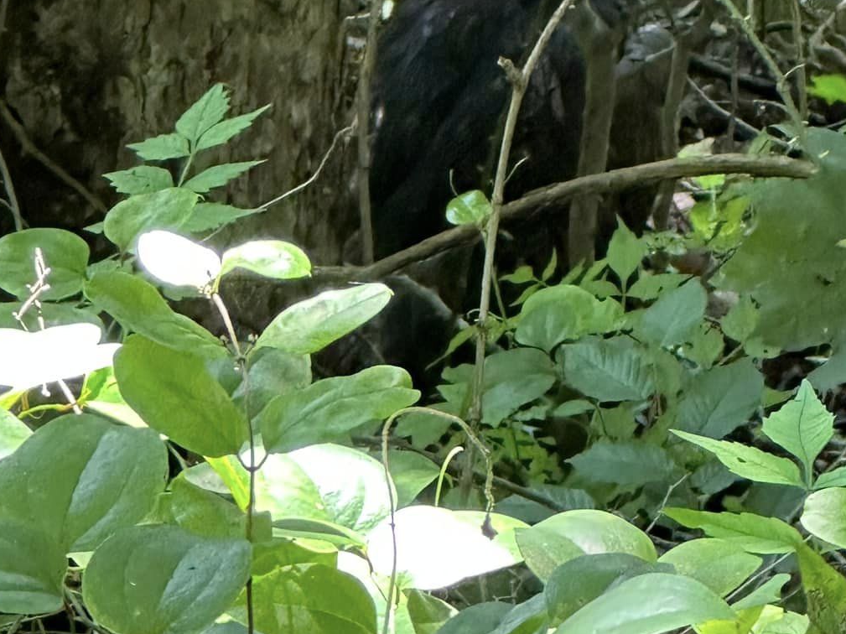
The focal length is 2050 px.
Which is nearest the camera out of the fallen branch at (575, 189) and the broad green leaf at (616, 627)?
broad green leaf
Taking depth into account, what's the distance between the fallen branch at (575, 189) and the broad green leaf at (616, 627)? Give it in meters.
0.95
